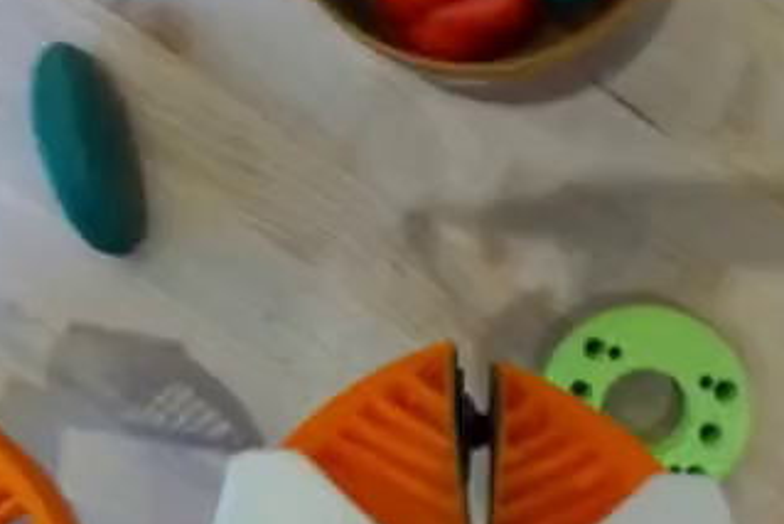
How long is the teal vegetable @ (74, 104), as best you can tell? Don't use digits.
Nine centimetres.

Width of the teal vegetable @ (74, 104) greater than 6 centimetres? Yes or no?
No.

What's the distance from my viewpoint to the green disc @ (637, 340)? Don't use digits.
Thirty-eight centimetres.

